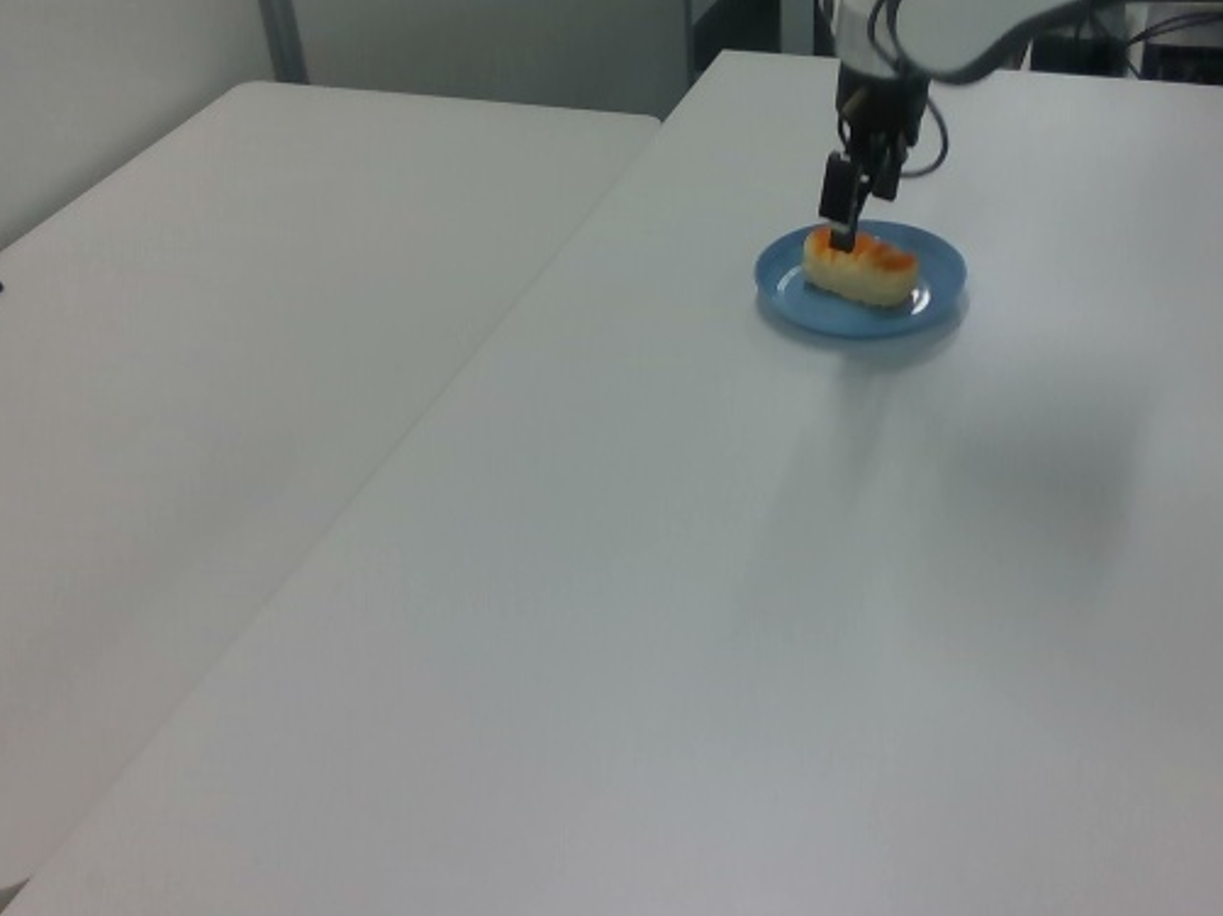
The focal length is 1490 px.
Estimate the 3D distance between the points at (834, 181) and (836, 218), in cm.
3.3
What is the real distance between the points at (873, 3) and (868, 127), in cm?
11.0
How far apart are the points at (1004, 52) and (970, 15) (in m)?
0.04
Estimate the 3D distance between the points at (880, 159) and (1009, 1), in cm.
26.3
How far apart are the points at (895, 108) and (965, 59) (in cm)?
17.5
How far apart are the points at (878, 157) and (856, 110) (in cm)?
5.1
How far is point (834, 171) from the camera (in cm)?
122.0
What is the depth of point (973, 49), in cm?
101.9
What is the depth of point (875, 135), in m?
1.22
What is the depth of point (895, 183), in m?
1.33
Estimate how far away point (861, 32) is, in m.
1.16
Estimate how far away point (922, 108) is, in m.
1.22
